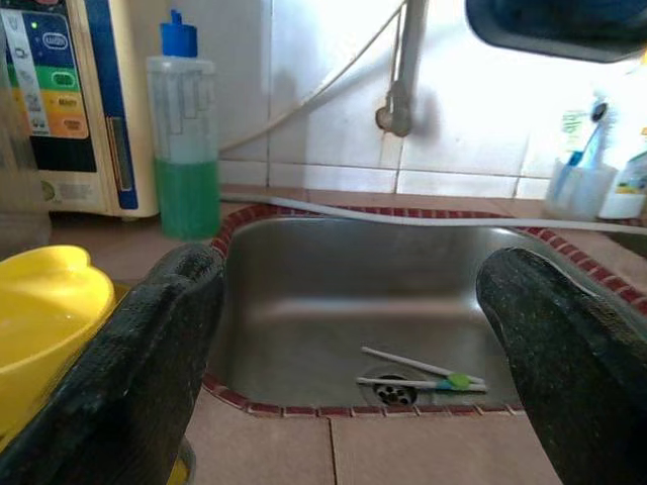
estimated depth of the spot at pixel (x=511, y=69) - 0.558 m
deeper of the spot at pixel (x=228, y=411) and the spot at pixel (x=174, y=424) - The spot at pixel (x=228, y=411)
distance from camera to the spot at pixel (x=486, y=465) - 0.210 m
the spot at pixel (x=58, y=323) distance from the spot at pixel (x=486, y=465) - 0.253 m
